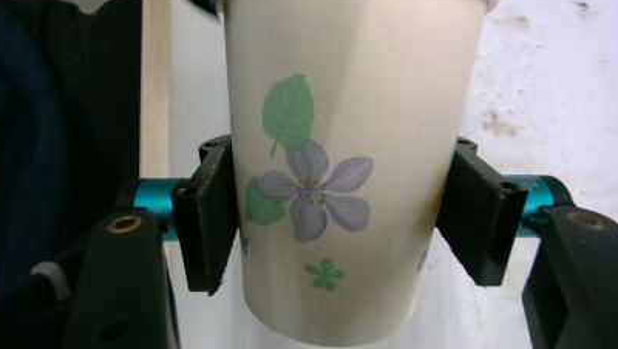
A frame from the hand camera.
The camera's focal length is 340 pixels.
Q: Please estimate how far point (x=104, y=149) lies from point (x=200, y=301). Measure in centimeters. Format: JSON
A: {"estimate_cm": 17.9}
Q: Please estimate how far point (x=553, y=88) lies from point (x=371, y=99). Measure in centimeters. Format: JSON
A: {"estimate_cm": 19.9}
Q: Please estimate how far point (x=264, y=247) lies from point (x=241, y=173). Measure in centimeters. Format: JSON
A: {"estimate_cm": 1.8}
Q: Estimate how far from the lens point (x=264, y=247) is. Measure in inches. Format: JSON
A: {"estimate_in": 3.1}
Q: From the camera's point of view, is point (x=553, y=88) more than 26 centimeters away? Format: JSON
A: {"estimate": false}
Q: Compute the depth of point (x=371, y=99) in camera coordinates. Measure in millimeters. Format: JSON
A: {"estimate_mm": 62}
